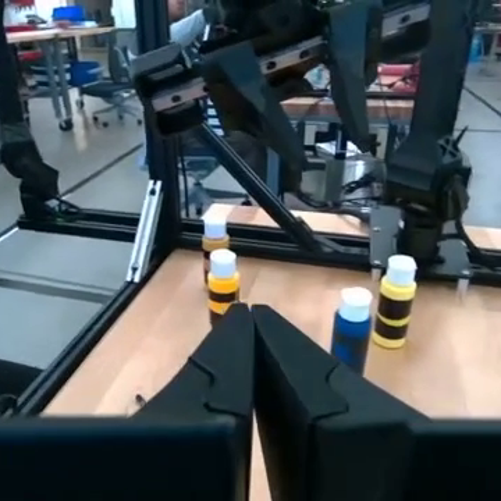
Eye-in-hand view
Q: If you guide a person facing the camera toward the small yellow bottle at x=397, y=284 by clock directions, with 12 straight ahead, is it closer to 9 o'clock or 3 o'clock?
A: 9 o'clock
Q: Does the blue bottle at x=350, y=340 fall inside the right half of the frame?
A: yes
